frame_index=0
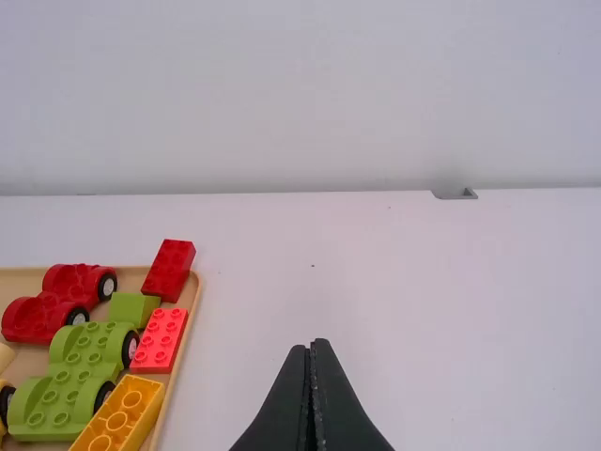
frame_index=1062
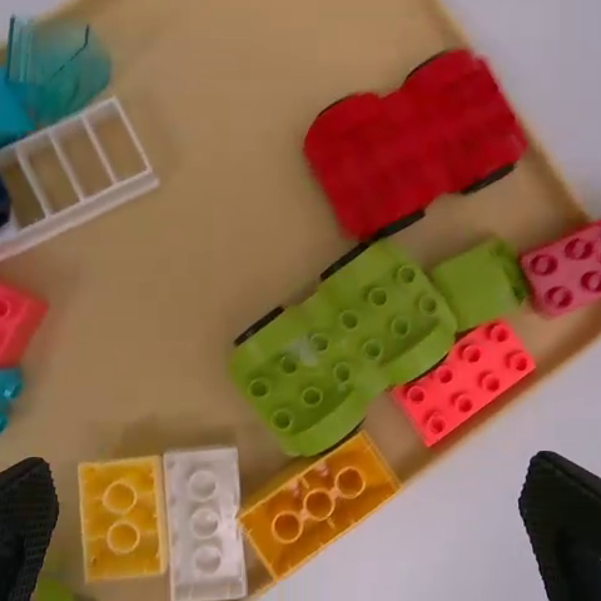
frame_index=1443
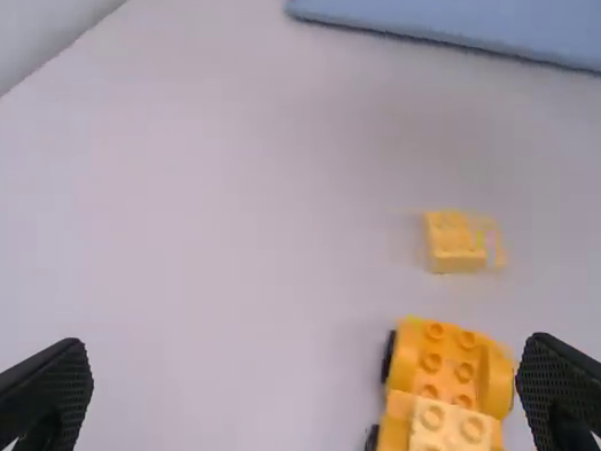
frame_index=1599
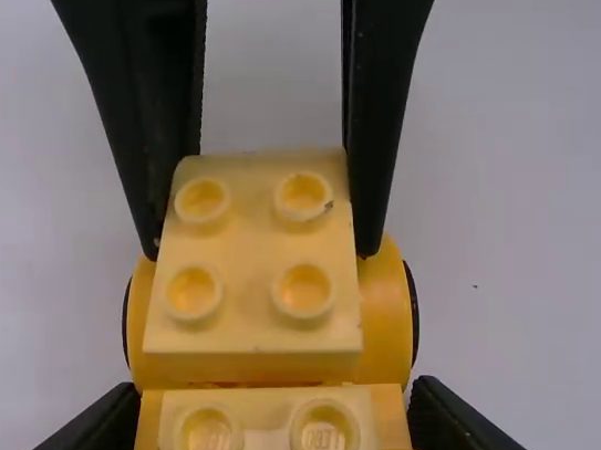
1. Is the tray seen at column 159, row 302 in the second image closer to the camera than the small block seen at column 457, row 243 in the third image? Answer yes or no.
Yes
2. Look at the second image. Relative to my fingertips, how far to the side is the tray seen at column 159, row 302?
6.1 centimeters to the left
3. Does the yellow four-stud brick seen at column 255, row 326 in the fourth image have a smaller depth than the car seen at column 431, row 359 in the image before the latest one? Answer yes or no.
Yes
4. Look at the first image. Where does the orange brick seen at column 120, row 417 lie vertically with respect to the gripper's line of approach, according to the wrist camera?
14.6 centimeters down
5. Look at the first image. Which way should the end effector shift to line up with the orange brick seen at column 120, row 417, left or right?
Left
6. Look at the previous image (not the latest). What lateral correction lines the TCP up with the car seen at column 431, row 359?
6.2 centimeters to the right
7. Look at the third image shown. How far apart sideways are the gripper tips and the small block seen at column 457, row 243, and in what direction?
9.2 centimeters to the right
